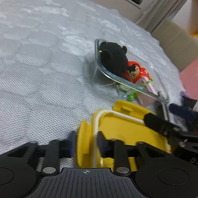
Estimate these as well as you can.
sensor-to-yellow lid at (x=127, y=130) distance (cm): 21
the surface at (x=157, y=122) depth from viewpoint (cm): 14
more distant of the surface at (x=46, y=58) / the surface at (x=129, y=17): surface at (x=129, y=17)
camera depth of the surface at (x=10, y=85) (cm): 15
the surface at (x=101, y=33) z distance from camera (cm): 43
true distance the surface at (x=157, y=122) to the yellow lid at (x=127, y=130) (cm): 8
